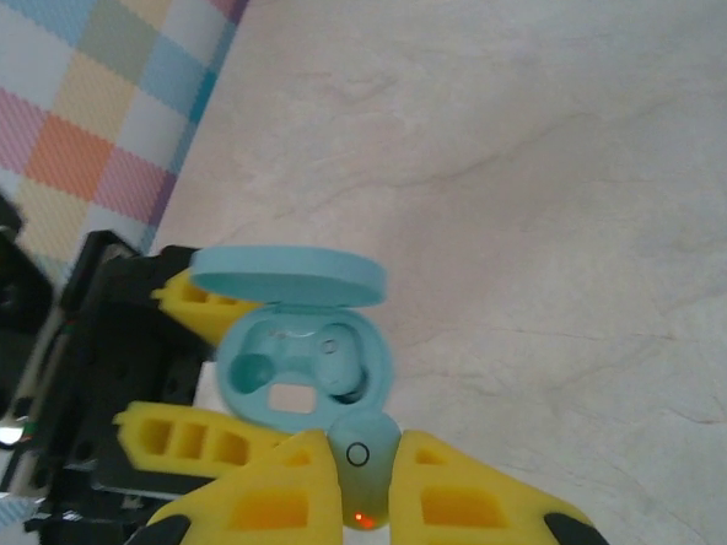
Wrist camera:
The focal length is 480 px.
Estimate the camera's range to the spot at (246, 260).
13.0 cm.
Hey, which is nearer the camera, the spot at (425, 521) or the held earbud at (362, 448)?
The spot at (425, 521).
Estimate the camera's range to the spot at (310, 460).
7.9 cm.
